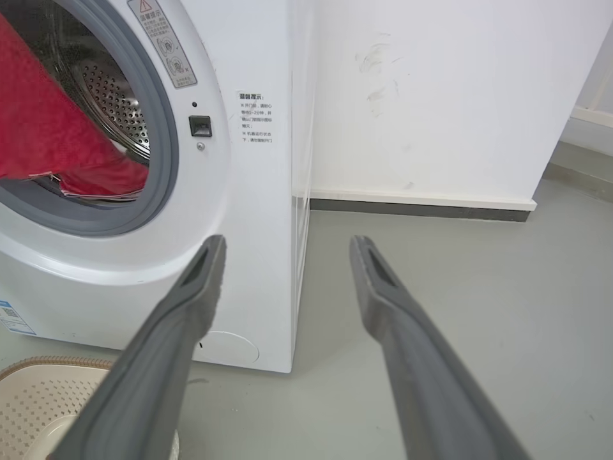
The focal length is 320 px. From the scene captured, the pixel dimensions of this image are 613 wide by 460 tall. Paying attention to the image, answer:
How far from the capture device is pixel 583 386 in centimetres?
60.3

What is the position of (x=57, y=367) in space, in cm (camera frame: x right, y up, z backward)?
(-38.7, -21.6, -45.0)

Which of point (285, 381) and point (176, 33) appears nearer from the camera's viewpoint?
point (176, 33)

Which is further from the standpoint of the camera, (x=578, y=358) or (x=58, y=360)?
(x=578, y=358)

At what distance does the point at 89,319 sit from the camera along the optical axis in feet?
1.762

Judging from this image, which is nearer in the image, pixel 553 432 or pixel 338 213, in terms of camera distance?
pixel 553 432

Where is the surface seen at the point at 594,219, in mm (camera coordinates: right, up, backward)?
(920, 34, -1030)

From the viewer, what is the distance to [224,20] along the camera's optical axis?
24.7 cm

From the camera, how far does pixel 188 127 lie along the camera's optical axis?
1.070ft

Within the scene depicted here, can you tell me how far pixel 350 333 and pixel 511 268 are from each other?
0.488 metres

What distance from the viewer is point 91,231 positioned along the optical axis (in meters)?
0.427

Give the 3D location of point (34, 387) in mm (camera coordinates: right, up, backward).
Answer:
(-436, -255, -457)

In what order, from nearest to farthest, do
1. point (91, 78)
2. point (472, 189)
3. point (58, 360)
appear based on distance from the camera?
point (58, 360), point (91, 78), point (472, 189)

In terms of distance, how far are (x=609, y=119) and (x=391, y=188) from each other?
91.1 centimetres

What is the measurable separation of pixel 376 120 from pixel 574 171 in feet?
2.733

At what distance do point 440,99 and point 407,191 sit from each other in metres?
0.277

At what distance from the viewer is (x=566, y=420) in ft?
1.816

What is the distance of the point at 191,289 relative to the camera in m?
0.083

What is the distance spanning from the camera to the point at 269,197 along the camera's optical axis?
1.136 feet

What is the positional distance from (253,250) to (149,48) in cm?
24.5

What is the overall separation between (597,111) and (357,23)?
1061mm

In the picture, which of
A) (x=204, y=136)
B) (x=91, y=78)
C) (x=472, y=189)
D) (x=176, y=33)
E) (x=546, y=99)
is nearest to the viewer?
(x=176, y=33)

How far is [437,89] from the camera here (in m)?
0.801
